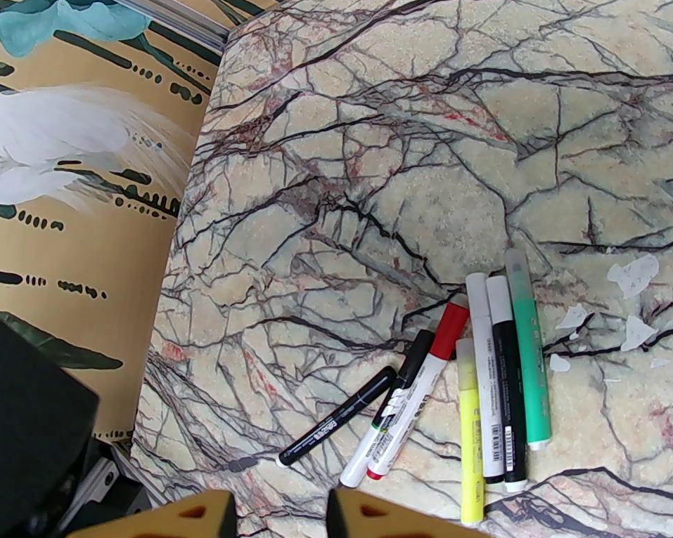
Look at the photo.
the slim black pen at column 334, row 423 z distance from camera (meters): 0.37
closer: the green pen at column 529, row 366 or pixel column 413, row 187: green pen at column 529, row 366
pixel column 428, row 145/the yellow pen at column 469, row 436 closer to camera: yellow pen at column 469, row 436
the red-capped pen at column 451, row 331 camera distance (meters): 0.32
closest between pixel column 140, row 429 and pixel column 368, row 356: pixel column 368, row 356
